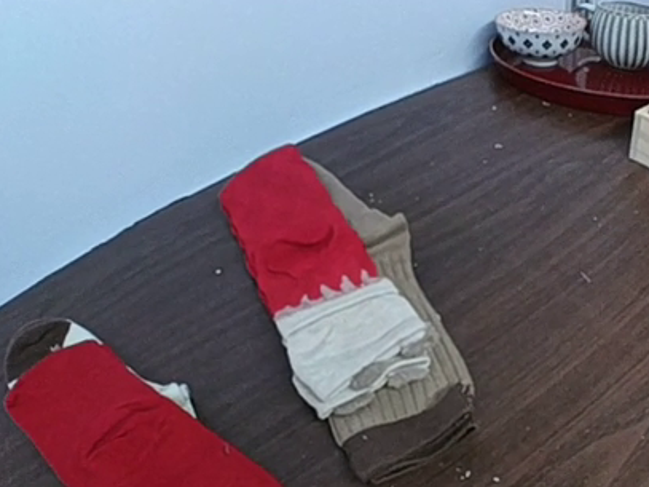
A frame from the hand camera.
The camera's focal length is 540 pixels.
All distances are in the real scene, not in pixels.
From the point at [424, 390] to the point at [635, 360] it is 5.1 inches.
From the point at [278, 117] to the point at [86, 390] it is 13.6 inches.
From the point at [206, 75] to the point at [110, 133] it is 4.1 inches.
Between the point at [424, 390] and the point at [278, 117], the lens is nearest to the point at [424, 390].
